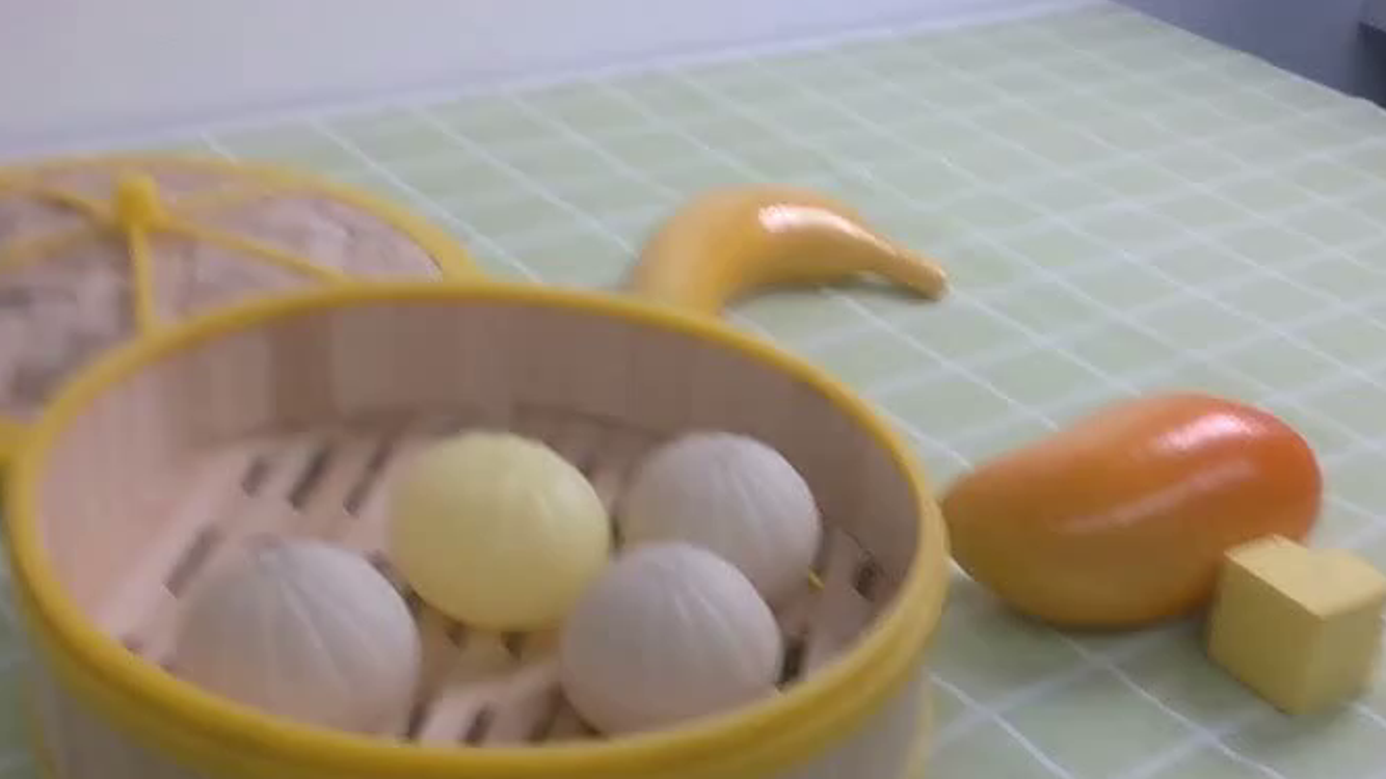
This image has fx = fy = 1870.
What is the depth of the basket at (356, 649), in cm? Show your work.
Real span ≈ 19.0 cm
Edge pixels: (34, 649), (923, 649)
Apparent span = 923 - 34 = 889 px
Depth = focal length * real span / apparent span = 1870 * 19.0 / 889 = 40.0 cm
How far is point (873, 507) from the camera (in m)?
0.505
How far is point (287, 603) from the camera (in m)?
0.405
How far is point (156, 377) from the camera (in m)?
0.492
